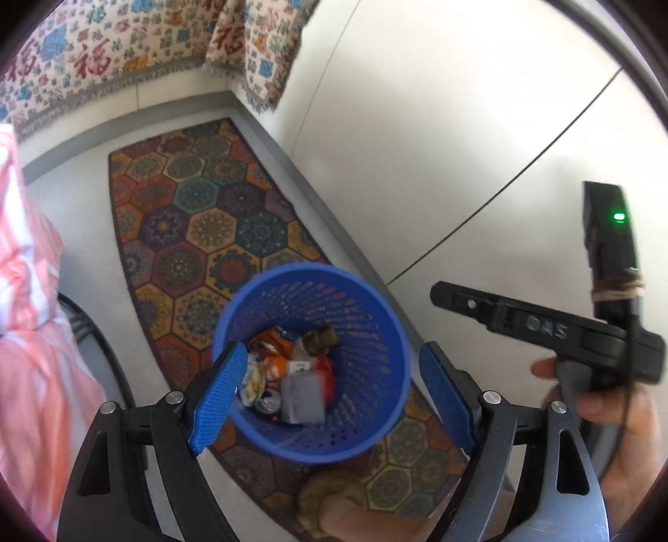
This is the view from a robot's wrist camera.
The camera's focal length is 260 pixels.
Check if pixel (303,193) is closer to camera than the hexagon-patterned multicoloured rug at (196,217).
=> no
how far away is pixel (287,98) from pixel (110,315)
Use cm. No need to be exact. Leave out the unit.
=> 66
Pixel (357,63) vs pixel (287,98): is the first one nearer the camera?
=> yes
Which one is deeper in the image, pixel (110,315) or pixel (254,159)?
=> pixel (254,159)
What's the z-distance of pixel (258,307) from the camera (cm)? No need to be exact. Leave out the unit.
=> 37
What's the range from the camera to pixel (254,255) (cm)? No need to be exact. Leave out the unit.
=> 59
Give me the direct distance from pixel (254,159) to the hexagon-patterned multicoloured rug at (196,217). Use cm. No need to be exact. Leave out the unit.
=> 29
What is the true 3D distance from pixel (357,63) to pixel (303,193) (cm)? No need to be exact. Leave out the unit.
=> 43
